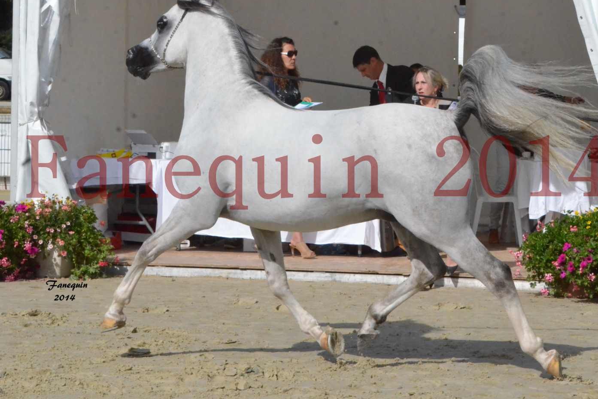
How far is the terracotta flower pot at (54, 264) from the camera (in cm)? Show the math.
Edge pixels: (38, 263), (70, 263)
Actual size ~ 28.4 cm
Size in the image = 70 - 38 = 32 px
Focal length ~ 1670 px
Depth = focal length * actual size / size in the image = 1670 * 28.4 / 32 = 1482.1 cm
